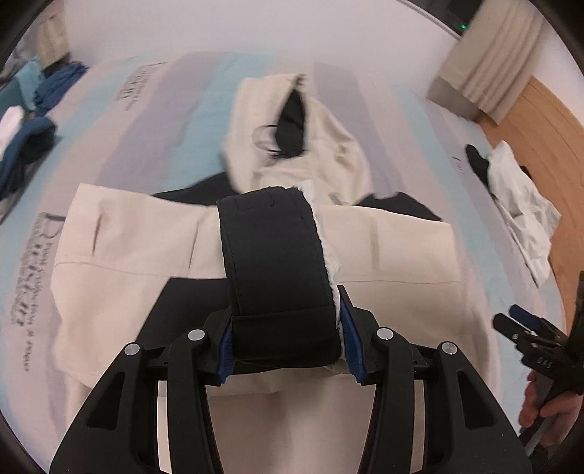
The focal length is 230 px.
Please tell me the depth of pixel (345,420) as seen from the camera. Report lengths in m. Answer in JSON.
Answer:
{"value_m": 0.160}
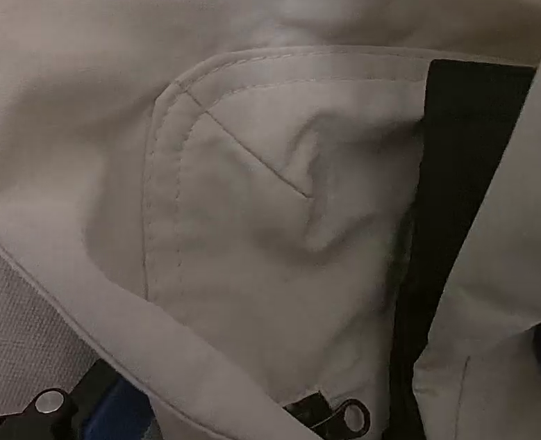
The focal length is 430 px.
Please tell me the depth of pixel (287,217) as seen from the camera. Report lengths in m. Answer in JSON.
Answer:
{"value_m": 0.111}
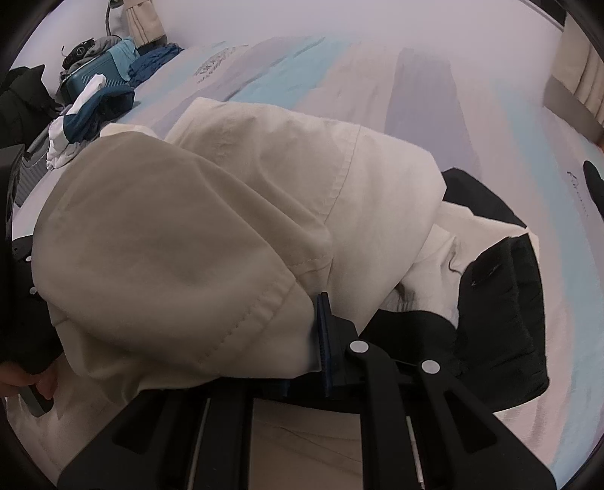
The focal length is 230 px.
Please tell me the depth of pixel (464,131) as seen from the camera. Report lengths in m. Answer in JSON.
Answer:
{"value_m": 0.278}
